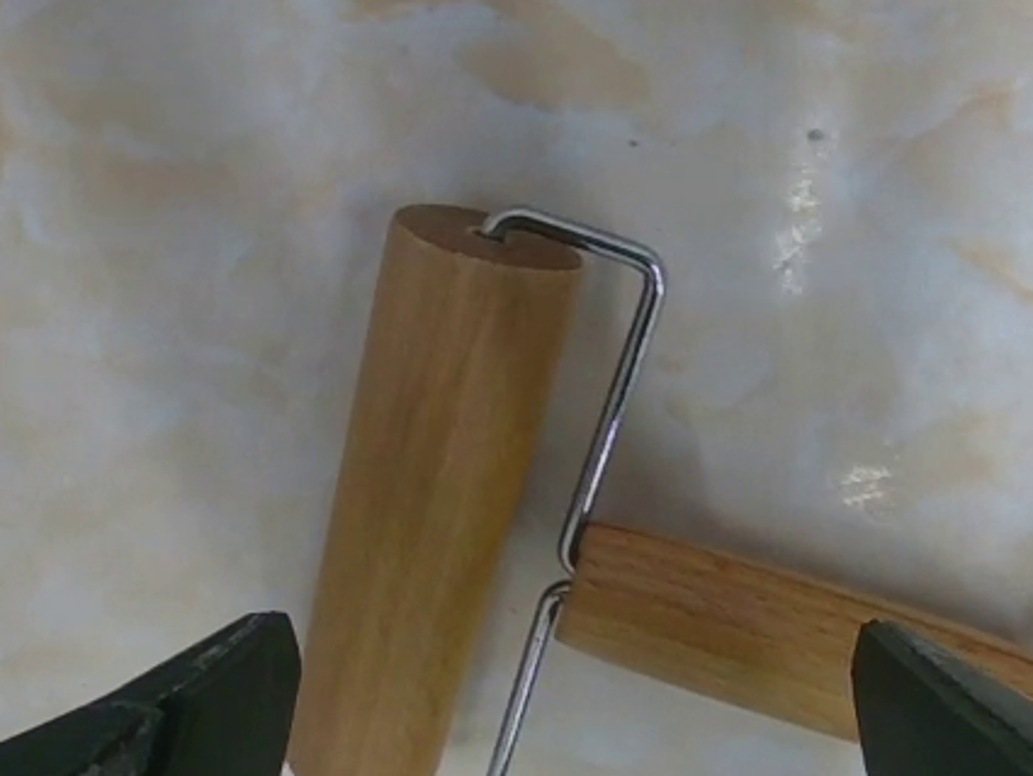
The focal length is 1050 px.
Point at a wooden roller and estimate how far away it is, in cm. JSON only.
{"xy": [475, 293], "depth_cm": 14.9}
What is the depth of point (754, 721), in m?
0.209
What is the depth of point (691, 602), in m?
0.175
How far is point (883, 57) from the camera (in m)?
0.156
